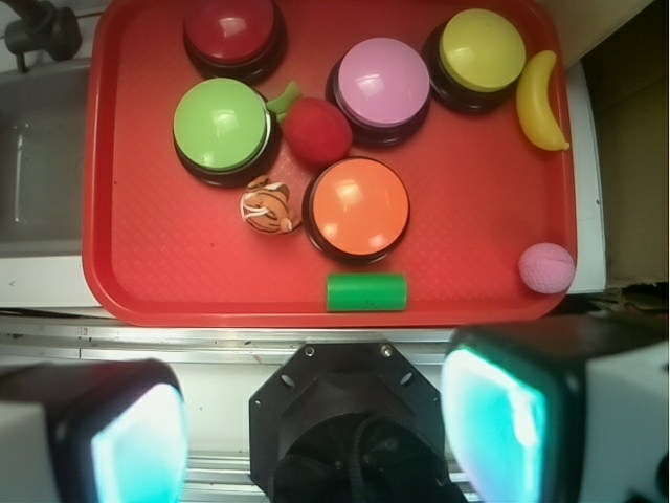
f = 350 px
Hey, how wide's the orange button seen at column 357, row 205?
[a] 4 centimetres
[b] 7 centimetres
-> b
